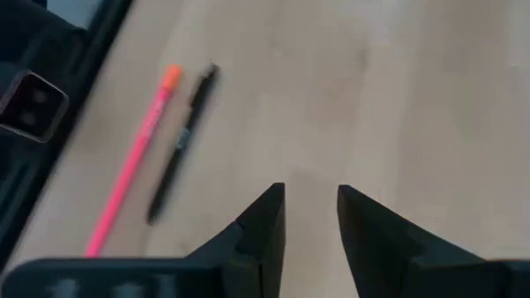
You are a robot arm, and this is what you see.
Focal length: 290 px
In 3D, how far are the fingertips from the black pen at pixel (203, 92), in centimetres? Digits only.
18.0
